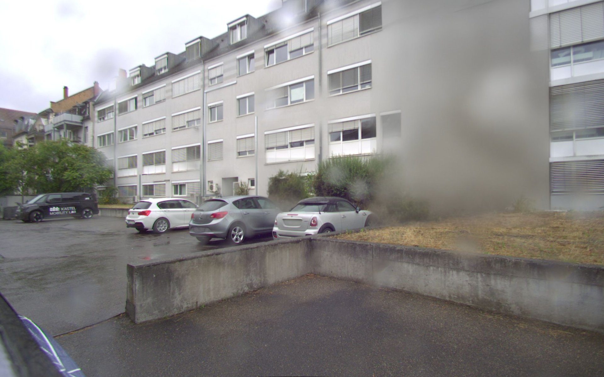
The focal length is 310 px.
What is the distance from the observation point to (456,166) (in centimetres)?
1526

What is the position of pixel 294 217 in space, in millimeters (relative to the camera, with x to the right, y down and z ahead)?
(-60, 749, 8077)

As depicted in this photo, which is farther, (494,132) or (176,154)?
(176,154)

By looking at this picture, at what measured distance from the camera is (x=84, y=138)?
40.1 m

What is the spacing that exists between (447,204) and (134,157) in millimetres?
32319

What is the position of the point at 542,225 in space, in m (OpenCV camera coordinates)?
(5.72, 0.86, 7.31)

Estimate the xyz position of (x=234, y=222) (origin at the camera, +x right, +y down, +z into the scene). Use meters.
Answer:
(-1.89, 1.02, 9.37)

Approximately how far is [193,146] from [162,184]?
5.79 metres

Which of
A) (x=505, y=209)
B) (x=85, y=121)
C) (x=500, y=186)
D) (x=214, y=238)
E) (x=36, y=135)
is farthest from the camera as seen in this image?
(x=36, y=135)

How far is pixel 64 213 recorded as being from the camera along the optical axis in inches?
859

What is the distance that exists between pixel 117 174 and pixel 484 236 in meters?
38.0

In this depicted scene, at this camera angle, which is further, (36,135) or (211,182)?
(36,135)

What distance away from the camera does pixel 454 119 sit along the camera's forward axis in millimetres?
15265

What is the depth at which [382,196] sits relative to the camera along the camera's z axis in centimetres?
1301

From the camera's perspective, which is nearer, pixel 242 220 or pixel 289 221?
pixel 289 221

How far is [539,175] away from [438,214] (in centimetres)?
721

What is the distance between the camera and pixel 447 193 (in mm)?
10304

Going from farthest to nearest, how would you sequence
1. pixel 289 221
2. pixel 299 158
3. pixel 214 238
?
pixel 299 158 → pixel 214 238 → pixel 289 221

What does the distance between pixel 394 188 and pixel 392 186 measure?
553 millimetres

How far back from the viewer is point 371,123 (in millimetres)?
21704

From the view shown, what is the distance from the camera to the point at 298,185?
1854 cm

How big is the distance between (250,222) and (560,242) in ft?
24.4

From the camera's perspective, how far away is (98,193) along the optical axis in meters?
31.9
